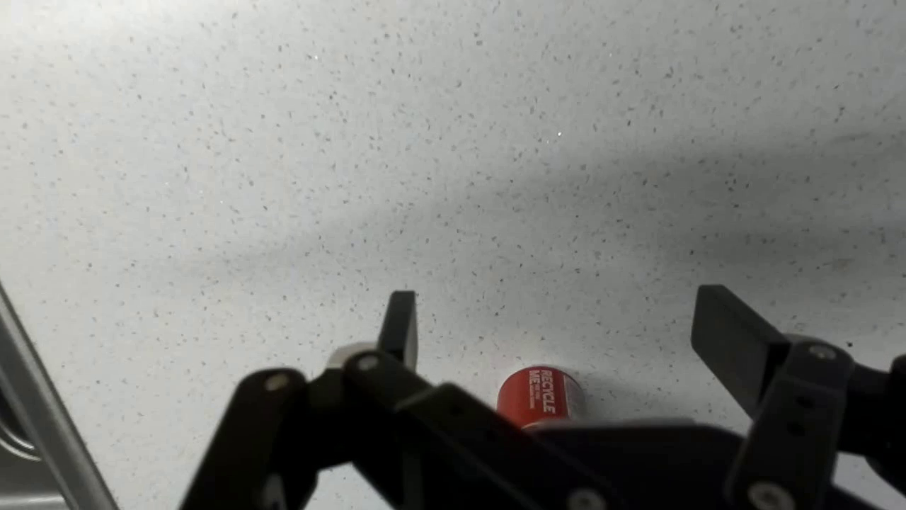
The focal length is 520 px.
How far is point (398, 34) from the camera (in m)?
0.274
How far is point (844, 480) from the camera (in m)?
0.337
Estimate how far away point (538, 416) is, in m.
0.290
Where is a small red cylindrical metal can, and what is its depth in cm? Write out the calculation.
Location: (539, 397)
Opposite edges: (498, 402), (579, 388)
Size in the image = sqrt((579 - 498)^2 + (402 - 388)^2) = 82 px
Actual size: about 5.2 cm
Depth = focal length * actual size / size in the image = 520 * 5.2 / 82 = 33.0 cm
